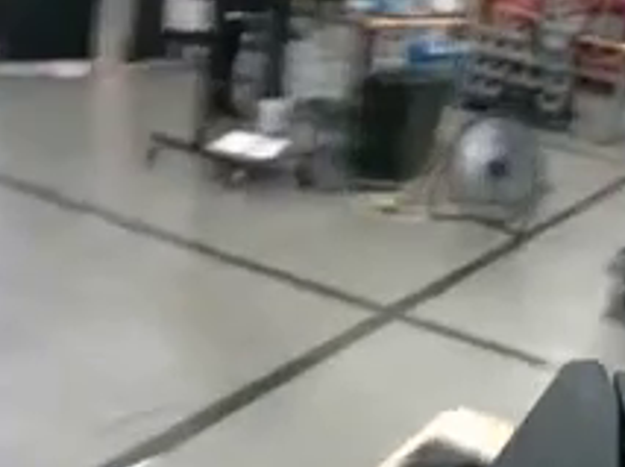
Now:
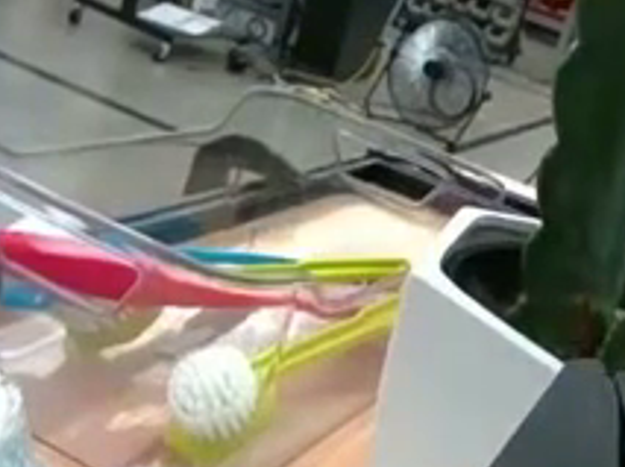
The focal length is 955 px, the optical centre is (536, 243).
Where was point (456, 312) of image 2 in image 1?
out of view
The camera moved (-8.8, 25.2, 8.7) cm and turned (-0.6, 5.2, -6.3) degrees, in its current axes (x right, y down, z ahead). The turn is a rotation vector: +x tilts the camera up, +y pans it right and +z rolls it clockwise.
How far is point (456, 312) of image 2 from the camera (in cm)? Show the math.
Same point in image 1: out of view, so can't triangulate
Depth by eye ≈ 30.5 cm
